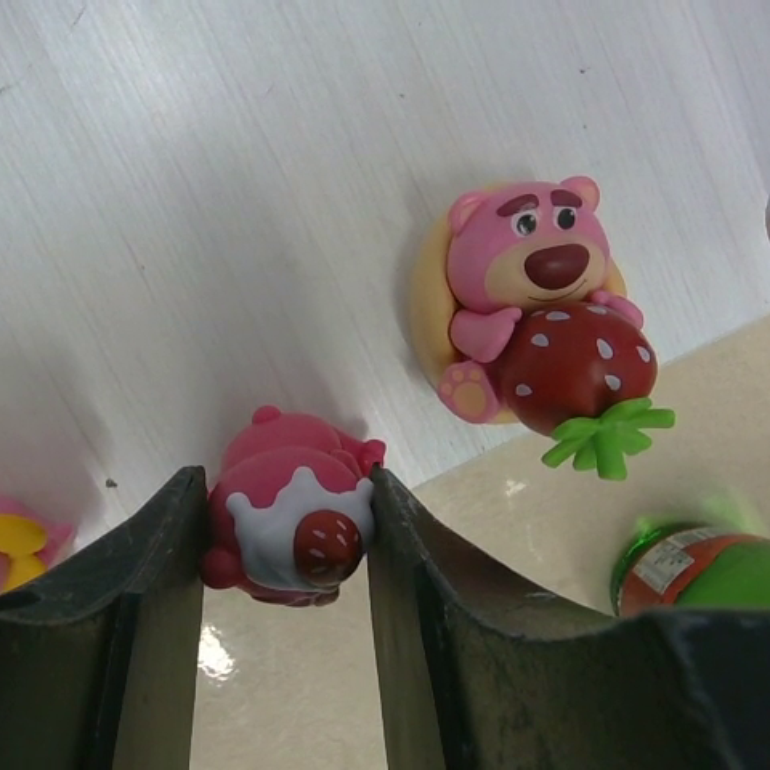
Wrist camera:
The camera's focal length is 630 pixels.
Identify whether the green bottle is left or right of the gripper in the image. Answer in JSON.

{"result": "right"}

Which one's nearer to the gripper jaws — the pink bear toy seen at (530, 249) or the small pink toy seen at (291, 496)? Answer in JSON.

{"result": "small pink toy"}

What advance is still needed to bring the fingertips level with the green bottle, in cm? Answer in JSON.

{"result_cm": 1.4}

